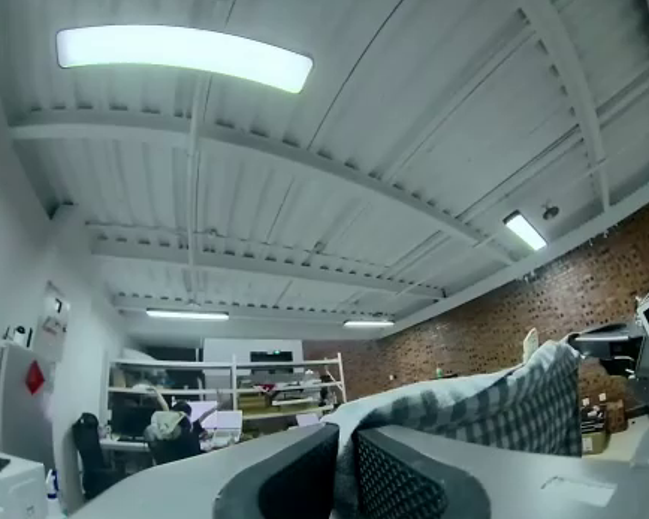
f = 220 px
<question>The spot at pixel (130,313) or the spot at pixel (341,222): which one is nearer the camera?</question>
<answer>It's the spot at pixel (341,222).</answer>
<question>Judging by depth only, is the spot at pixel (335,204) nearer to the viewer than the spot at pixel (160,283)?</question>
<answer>yes</answer>
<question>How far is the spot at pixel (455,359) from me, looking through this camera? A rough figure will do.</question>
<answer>It's 3.5 m away.</answer>
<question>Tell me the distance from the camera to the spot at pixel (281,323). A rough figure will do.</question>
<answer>4.4 m from the camera.</answer>
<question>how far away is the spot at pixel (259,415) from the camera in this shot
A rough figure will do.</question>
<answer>Looks like 2.8 m.</answer>
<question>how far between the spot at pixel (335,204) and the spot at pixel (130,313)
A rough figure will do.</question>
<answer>Roughly 3.9 m in a straight line.</answer>
